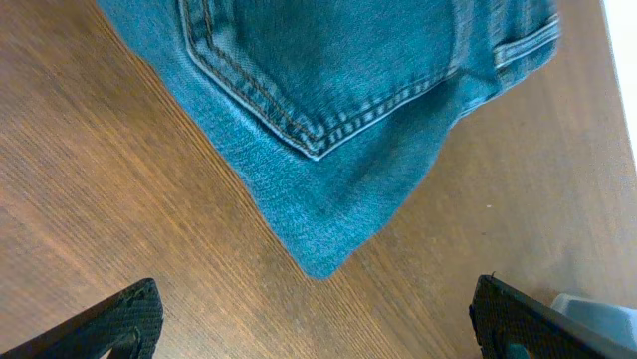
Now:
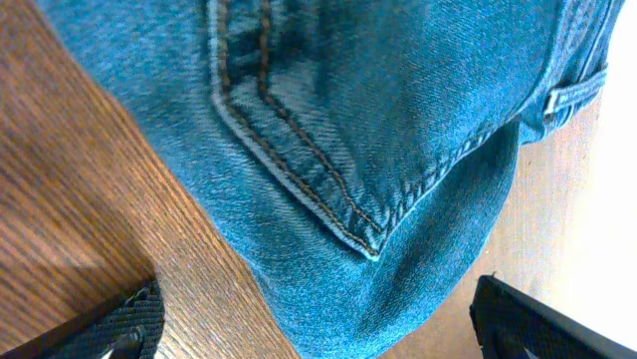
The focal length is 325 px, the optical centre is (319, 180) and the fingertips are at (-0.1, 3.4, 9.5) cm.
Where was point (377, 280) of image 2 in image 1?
[330, 185]
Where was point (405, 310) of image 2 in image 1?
[356, 206]
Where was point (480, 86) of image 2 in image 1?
[390, 42]
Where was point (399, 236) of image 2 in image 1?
[347, 155]
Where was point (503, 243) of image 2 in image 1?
[508, 201]
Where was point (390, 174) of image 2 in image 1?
[322, 104]
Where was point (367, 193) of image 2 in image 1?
[298, 111]
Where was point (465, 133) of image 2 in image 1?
[394, 80]
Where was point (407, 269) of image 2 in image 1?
[357, 179]
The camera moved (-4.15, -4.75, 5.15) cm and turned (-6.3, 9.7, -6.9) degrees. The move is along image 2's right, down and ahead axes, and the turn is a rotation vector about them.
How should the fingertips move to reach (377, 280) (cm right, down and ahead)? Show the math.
In image 1: (330, 185)
Lens distortion: small
With the camera's turn undone = (330, 185) rotated by (6.3, -9.7, 6.9) degrees = (276, 147)
Parallax in y = 147 - 280 = -133 px
Pixels from centre = 147 - 180 = -33 px
Depth = (focal length × move down - pixels from centre × move ahead) / parallax = (325 × (-4.75) - (-33) × 5.15) / (-133) = (-1543.75 - (-169.95)) / (-133) = -1373.8 / (-133) = 10.3 cm
Right of the camera = (x - centre x) × depth / focal length = (377 - 319) × 10.3 / 325 = 1.8 cm
Down from the camera = (y - centre y) × depth / focal length = (280 - 180) × 10.3 / 325 = 3.2 cm
Offset = (right, down, depth) - fingertips = (1.8, 3.2, 10.3) - (-0.1, 3.4, 9.5) = (1.9, -0.2, 0.8) cm
Between the fingers? maybe
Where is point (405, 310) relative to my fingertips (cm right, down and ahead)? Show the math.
In image 1: (356, 206)
Lens distortion: small
With the camera's turn undone = (356, 206) rotated by (6.3, -9.7, 6.9) degrees = (300, 171)
Parallax in y = 171 - 310 = -139 px
Pixels from centre = 171 - 180 = -9 px
Depth = (focal length × move down - pixels from centre × move ahead) / parallax = (325 × (-4.75) - (-9) × 5.15) / (-139) = (-1543.75 - (-46.35)) / (-139) = -1497.4 / (-139) = 10.8 cm
Right of the camera = (x - centre x) × depth / focal length = (405 - 319) × 10.8 / 325 = 2.9 cm
Down from the camera = (y - centre y) × depth / focal length = (310 - 180) × 10.8 / 325 = 4.3 cm
Offset = (right, down, depth) - fingertips = (2.9, 4.3, 10.8) - (-0.1, 3.4, 9.5) = (3.0, 0.9, 1.3) cm
Between the fingers? maybe
